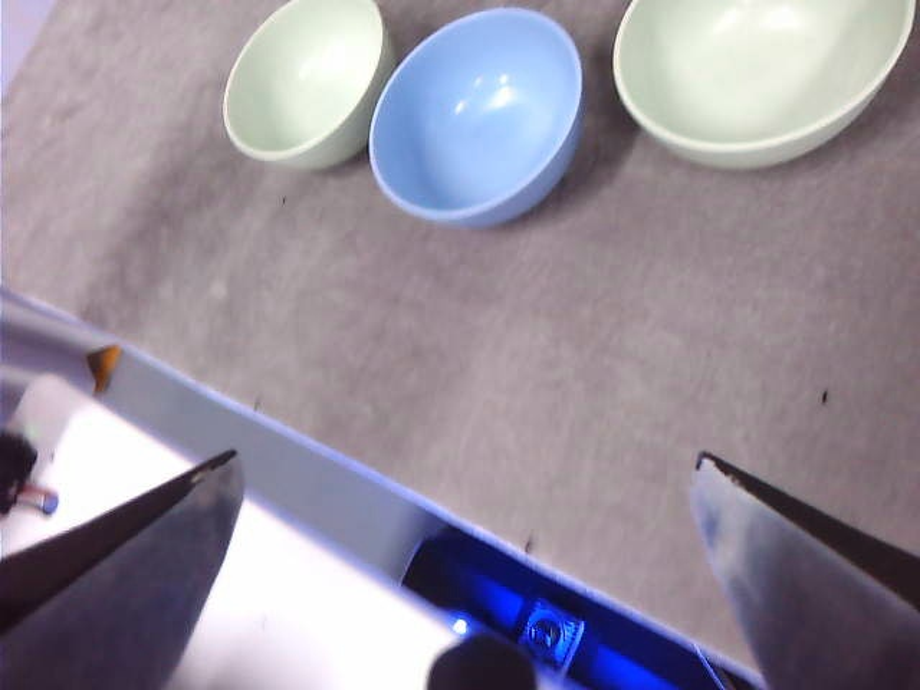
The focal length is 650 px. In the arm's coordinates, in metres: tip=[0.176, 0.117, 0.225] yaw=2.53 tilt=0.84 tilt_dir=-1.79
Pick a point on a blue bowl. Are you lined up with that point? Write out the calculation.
Blue bowl: at (477, 114)
Going straight down, the gripper lands at: (639, 554)
Error right in the image ≈ -0.080 m
Error up in the image ≈ 0.282 m
Image right, in the arm's axes = (cos(yaw), sin(yaw)) = (cos(2.53), sin(2.53)) = (-0.819, 0.574)
Image up, in the arm's axes = (-sin(yaw), cos(yaw)) = (-0.574, -0.819)
Move = error right * image right + error up * image up = -0.080 * (-0.819, 0.574) + 0.282 * (-0.574, -0.819) = (-0.096, -0.277) m
Goal = tip + move = (0.176, 0.117) + (-0.096, -0.277) = (0.080, -0.160) m
Distance to move = sqrt((-0.096)^2 + (-0.277)^2) = 0.293 m
Lined up (within 0.02 m)? 0.293 >= 0.02, so no
